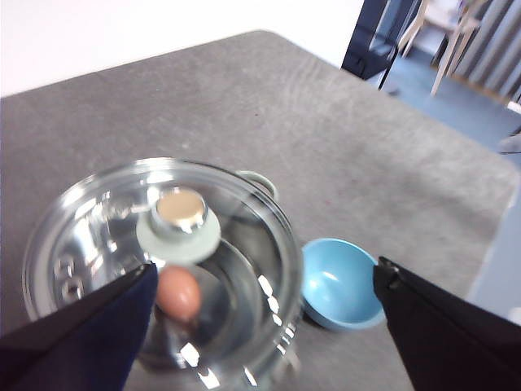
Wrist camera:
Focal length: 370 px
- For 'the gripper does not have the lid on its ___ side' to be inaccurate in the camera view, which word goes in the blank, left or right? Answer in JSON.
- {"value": "left"}
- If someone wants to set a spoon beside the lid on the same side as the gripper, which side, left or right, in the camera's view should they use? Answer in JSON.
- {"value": "right"}
